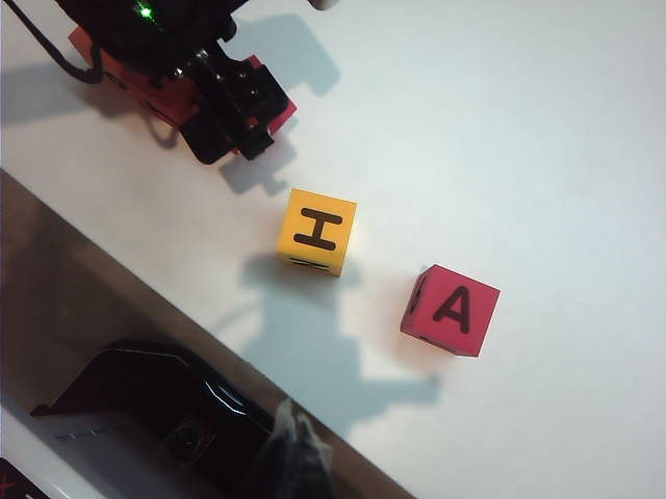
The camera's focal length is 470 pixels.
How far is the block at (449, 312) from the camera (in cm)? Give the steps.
True size ≈ 5.3 cm
Opposite edges: (436, 345), (464, 275)
Size in the image = √((464 − 436)² + (345 − 275)²) = 75 px
Distance = focal length × true size ÷ size in the image = 470 × 5.3 ÷ 75 = 33.2 cm
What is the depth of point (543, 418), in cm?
37.3
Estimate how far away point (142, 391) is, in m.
1.03
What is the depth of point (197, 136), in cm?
26.4
